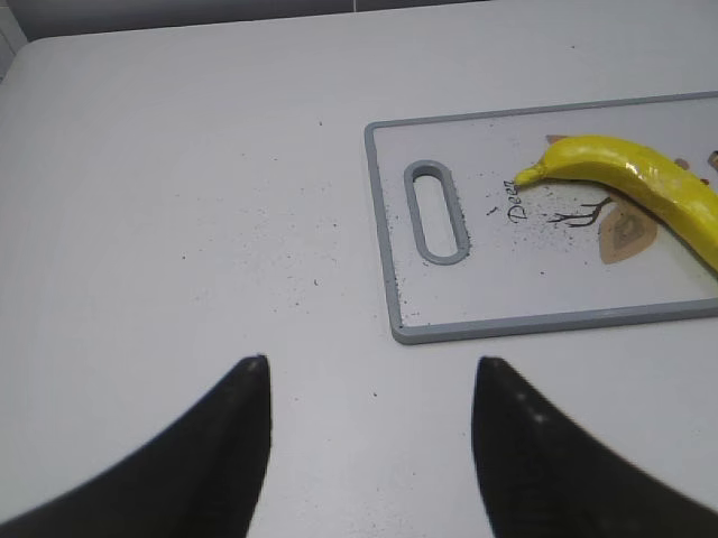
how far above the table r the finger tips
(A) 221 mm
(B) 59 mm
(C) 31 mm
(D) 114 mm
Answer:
(A)
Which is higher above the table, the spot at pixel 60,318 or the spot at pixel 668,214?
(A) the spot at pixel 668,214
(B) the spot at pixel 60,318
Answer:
(A)
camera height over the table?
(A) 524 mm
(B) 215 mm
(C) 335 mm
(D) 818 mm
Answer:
(C)
